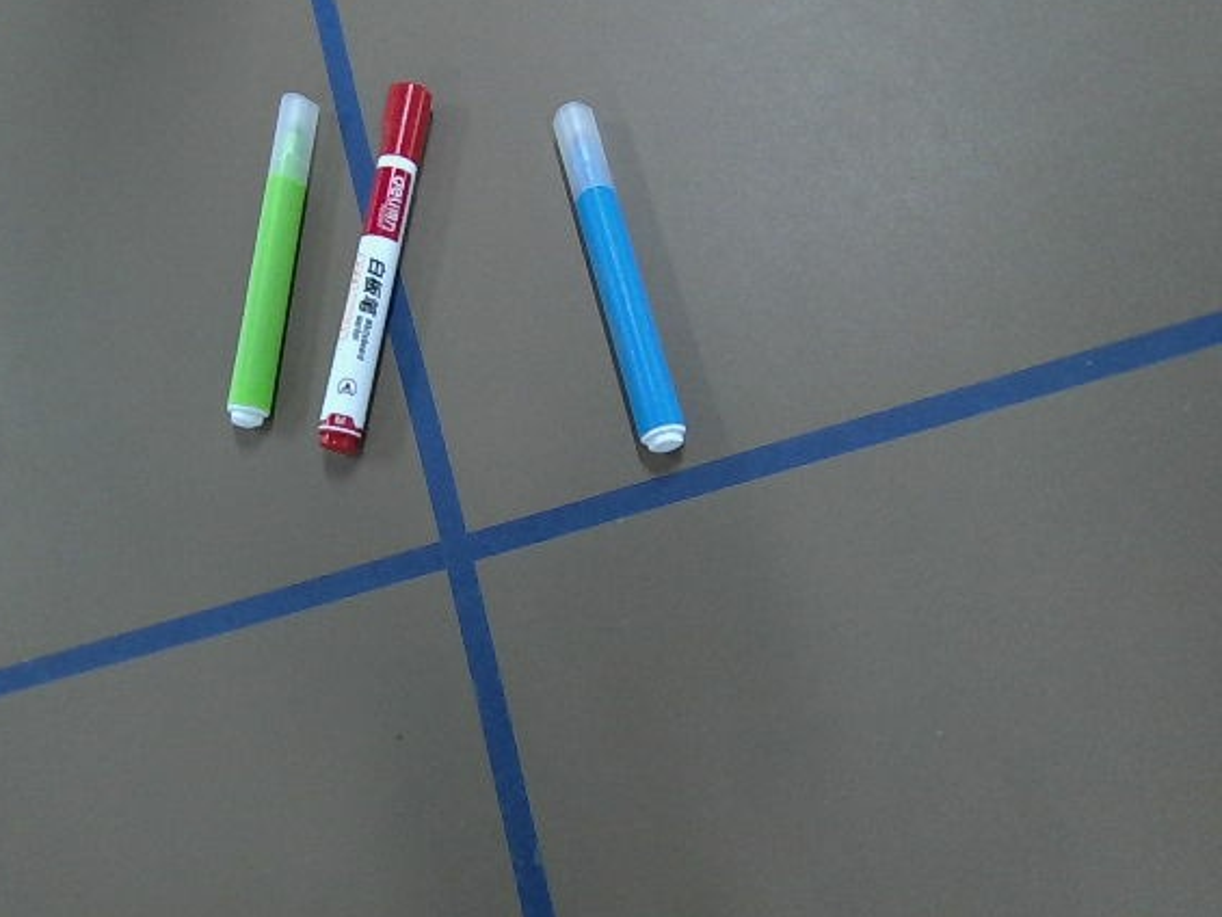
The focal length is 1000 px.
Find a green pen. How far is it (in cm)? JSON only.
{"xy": [286, 182], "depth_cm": 38.5}
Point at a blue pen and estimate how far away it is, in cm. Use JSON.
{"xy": [652, 399], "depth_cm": 33.1}
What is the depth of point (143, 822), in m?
0.351
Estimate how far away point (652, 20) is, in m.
0.378
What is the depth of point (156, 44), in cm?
43.1
